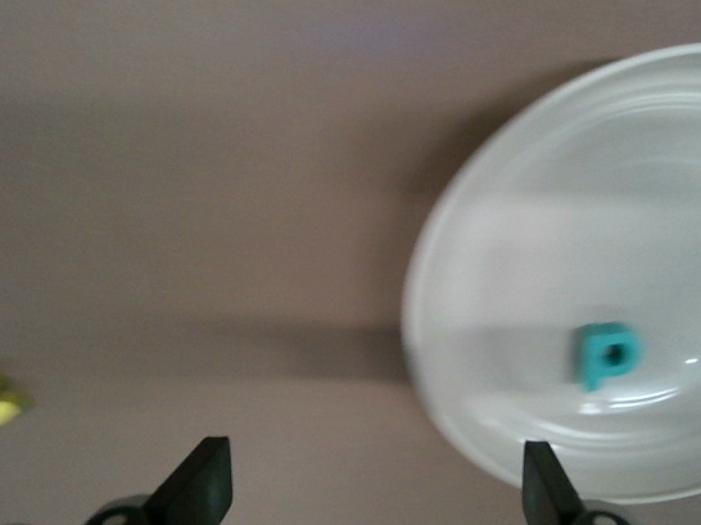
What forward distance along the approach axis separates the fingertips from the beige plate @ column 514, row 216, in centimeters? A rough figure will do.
4 centimeters.
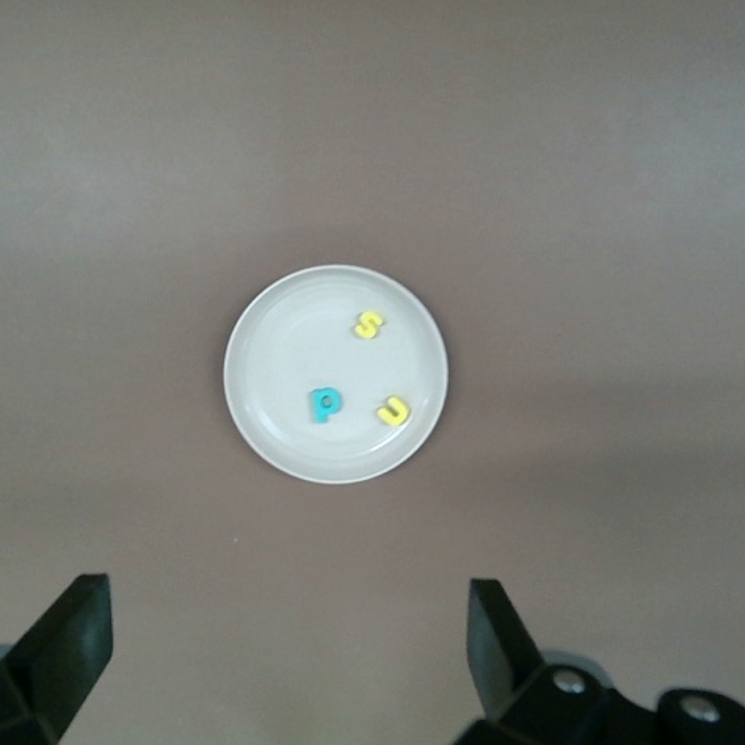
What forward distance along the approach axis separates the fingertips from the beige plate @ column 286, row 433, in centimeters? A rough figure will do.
40 centimeters.
